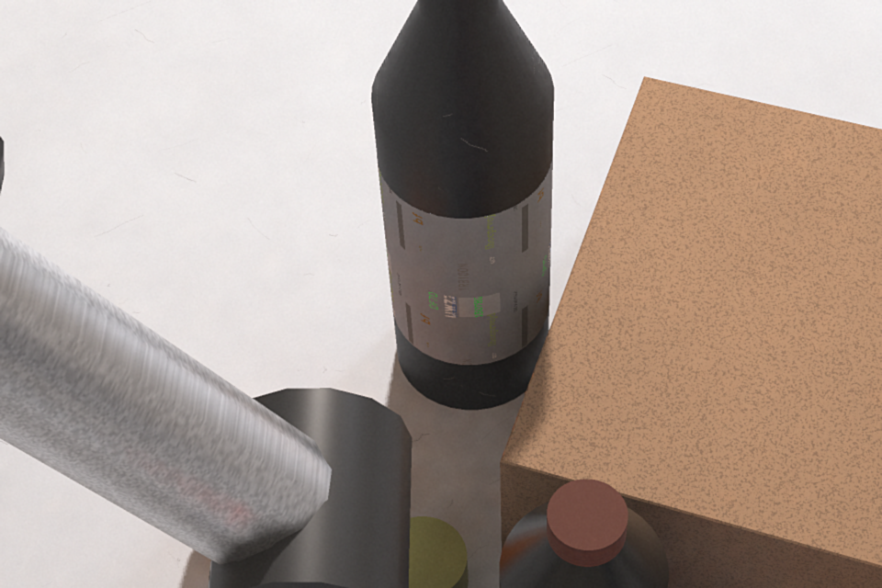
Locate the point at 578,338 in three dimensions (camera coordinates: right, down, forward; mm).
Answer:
(61, 20, 762)

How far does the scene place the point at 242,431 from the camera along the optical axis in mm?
527

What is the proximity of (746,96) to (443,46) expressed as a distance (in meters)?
0.334

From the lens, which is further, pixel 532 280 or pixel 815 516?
pixel 532 280

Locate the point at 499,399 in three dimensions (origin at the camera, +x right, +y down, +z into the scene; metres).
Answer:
(0.028, 0.051, 0.835)

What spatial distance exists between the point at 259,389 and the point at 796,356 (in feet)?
0.870

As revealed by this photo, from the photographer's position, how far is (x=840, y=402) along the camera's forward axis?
0.738 m

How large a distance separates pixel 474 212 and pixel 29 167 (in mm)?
332

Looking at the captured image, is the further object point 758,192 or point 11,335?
point 758,192

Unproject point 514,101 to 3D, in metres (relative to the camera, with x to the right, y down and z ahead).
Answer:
(0.029, -0.076, 0.683)

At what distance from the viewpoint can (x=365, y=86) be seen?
0.968 metres

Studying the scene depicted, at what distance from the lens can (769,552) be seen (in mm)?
712

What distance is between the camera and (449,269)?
0.748m

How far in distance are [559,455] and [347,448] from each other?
0.594 feet

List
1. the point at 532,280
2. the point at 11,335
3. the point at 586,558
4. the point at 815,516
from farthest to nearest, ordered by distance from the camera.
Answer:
the point at 532,280 > the point at 815,516 > the point at 586,558 > the point at 11,335

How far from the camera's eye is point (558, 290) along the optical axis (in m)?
0.880

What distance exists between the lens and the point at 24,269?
0.470m

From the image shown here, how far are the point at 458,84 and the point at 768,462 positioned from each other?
0.207 metres

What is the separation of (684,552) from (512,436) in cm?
8.9

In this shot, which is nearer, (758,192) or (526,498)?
(526,498)

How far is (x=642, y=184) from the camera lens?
0.813 metres

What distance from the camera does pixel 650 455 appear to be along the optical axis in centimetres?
72.6

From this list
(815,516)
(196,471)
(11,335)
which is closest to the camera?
(11,335)
